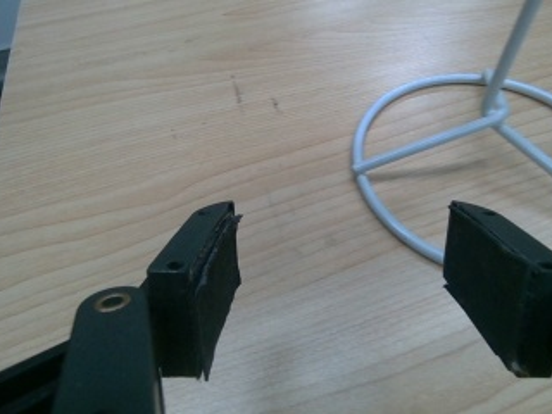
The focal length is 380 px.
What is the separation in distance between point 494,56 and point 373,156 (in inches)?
4.93

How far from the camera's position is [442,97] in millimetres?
221

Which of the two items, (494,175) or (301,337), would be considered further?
(494,175)

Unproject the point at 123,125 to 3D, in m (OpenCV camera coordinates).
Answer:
(-0.093, -0.050, 0.236)

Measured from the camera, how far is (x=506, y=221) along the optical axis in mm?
84

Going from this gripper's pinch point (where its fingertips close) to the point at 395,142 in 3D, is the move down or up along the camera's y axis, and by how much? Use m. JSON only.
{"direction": "up", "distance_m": 0.044}

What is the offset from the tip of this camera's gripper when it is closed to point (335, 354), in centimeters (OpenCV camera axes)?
(0.6, 5.0, 3.3)

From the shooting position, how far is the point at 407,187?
187 millimetres

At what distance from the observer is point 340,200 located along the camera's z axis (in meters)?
0.19

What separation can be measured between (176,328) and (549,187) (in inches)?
7.52

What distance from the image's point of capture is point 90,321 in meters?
0.06

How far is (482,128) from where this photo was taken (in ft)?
0.55

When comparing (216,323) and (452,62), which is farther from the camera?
(452,62)

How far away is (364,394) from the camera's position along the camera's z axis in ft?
0.45

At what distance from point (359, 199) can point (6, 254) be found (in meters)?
0.17

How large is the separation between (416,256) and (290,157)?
0.09 meters

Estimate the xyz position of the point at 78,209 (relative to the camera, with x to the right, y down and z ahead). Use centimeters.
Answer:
(-10.2, 0.1, 20.2)

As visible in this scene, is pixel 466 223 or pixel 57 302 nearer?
pixel 466 223

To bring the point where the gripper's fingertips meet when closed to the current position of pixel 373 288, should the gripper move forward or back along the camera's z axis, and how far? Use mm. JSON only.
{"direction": "forward", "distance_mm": 46}

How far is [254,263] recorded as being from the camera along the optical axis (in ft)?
0.56

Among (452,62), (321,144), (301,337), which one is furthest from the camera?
(452,62)

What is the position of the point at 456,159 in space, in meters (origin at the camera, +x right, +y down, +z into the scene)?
(0.096, -0.025, 0.193)

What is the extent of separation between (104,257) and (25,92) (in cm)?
15.8

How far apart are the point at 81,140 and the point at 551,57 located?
0.30 metres

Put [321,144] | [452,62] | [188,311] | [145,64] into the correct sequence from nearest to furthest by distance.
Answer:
[188,311] → [321,144] → [452,62] → [145,64]

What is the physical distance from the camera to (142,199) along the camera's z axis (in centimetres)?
20.1

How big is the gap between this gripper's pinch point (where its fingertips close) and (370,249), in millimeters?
64
